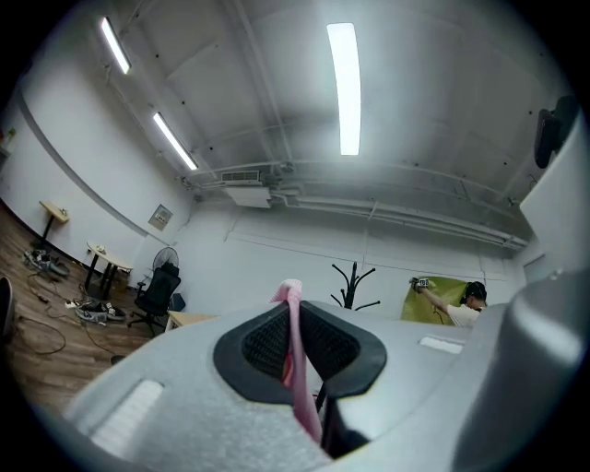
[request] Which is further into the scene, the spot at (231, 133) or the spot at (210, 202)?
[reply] The spot at (210, 202)
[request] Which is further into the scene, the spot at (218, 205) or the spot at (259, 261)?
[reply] The spot at (218, 205)
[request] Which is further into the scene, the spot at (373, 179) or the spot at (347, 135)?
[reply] The spot at (373, 179)
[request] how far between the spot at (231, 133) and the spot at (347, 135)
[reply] Around 2.13 m
